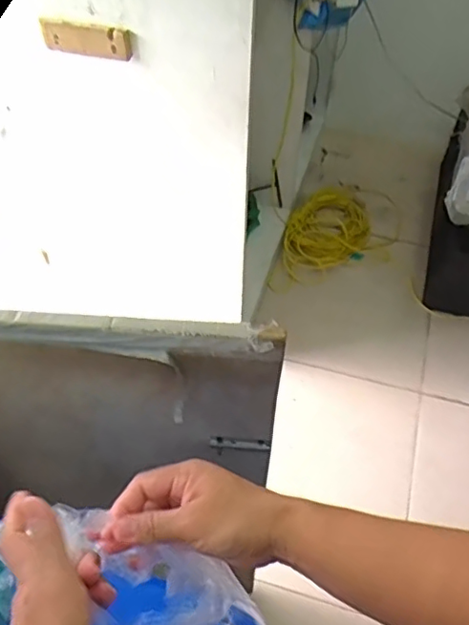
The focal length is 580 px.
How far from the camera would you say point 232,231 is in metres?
1.285

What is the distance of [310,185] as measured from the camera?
2.132 meters

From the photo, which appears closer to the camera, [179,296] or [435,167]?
[179,296]

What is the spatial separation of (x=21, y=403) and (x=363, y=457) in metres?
1.006

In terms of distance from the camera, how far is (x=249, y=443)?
27.88 inches

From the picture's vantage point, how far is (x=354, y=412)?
60.54 inches

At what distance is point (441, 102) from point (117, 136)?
1.193 meters

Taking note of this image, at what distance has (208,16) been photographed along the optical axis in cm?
92.3

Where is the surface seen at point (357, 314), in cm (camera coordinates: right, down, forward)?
(37.7, 0.6, 177.7)

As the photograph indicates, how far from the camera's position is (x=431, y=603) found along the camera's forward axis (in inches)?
14.11

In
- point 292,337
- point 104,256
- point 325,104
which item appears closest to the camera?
point 104,256

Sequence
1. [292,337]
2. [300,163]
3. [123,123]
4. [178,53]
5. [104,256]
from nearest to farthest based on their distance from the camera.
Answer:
[178,53], [123,123], [104,256], [292,337], [300,163]

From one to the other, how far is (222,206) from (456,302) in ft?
2.900

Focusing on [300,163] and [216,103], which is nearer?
[216,103]

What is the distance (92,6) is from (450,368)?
1.297 meters

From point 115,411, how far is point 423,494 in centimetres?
100.7

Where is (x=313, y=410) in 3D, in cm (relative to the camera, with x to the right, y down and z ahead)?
(21.0, 26.1, 153.6)

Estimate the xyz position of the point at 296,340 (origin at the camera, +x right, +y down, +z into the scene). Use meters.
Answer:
(0.178, 0.080, 1.664)

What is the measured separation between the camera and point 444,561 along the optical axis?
0.366m

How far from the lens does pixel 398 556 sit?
0.374m

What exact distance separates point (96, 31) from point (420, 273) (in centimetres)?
129.4

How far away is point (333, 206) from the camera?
79.73 inches

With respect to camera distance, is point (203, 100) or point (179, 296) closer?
point (203, 100)
